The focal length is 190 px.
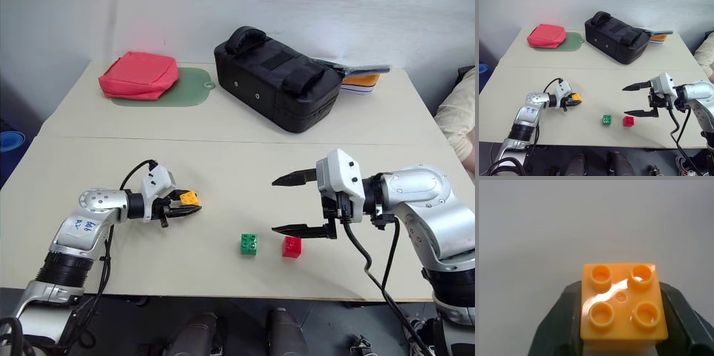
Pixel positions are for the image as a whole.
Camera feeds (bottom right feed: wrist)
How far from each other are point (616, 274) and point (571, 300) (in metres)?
0.022

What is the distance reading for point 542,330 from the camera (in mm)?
62

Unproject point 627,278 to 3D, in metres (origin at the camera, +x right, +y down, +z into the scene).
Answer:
(0.013, 0.004, 0.081)

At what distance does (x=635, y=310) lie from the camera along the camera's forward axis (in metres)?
0.070

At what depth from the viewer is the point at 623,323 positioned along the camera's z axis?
71mm

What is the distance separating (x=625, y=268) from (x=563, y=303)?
30 mm

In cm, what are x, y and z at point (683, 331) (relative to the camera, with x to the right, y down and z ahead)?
(2.8, 2.1, 6.0)

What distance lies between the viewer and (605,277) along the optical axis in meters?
0.083

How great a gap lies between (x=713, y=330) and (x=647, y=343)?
0.025 m

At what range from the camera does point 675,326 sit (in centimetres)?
6.5

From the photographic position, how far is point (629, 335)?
69 millimetres

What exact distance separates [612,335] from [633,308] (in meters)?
0.013

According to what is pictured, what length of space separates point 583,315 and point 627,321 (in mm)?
17

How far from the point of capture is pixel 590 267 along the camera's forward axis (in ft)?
0.276

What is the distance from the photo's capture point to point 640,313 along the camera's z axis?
7.2 cm

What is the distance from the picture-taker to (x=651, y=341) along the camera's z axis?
72 mm

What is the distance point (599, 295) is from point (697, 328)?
37 mm

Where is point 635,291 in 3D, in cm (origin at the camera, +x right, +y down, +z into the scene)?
(1.6, 1.0, 7.8)
